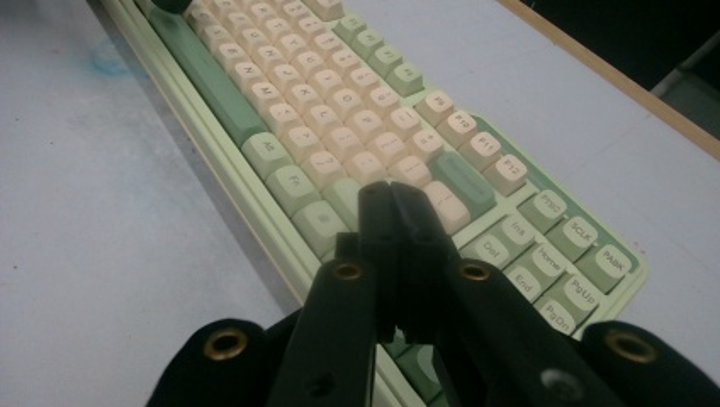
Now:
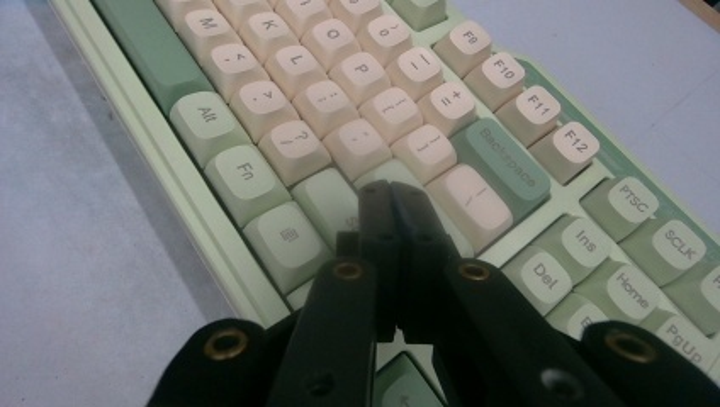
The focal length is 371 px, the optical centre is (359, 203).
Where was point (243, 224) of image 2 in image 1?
[292, 214]
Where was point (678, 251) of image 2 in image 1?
[580, 236]
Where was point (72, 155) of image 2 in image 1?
[169, 175]
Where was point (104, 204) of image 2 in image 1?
[192, 206]
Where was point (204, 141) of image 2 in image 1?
[267, 162]
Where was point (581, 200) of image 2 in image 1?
[518, 207]
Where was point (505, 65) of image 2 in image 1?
[462, 118]
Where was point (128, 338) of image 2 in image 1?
[212, 290]
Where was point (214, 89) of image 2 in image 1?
[270, 131]
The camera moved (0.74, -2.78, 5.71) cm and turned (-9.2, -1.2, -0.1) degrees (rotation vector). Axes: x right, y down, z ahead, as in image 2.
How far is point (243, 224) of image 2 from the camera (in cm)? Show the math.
Same point in image 1: (292, 214)
Lens distortion: small
Without the rotation = (292, 214) rotated by (9.2, 1.2, 0.1) degrees = (300, 154)
Shift in y = 154 - 224 = -70 px
Pixels from centre = 154 - 203 = -49 px
Depth = (focal length * move down - pixels from centre * move ahead) / shift = (371 * (-2.78) - (-49) * 5.71) / (-70) = (-1031.38 - (-279.79)) / (-70) = -751.59 / (-70) = 10.7 cm
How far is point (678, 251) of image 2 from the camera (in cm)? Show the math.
Same point in image 1: (580, 236)
Lens distortion: small
Without the rotation = (580, 236) rotated by (9.2, 1.2, 0.1) degrees = (590, 177)
Shift in x = 590 - 678 = -88 px
Pixels from centre = 590 - 359 = 231 px
Depth = (focal length * move right - pixels from centre * move ahead) / shift = (371 * 0.74 - 231 * 5.71) / (-88) = (274.54 - 1319.01) / (-88) = -1044.47 / (-88) = 11.9 cm
